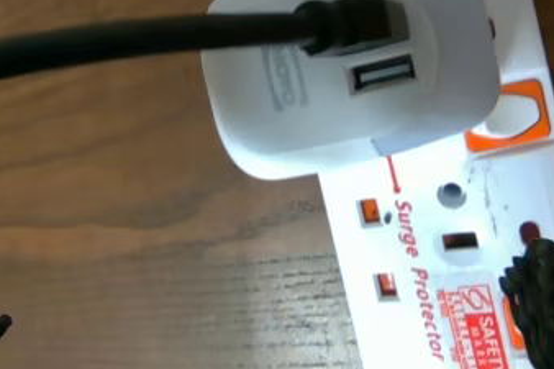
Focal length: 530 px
**Need to align with the small connector at (363, 23): what's my horizontal and vertical correction? (Unit: centimeters) Round it. Spell it out.**
Two centimetres right, five centimetres up.

**What is the full left/right, up/down, forward/back move of the jaws toward the white adapter at (317, 113)? (Unit: centimeters) Round it. Spell it out.**
Two centimetres right, two centimetres up, four centimetres forward.

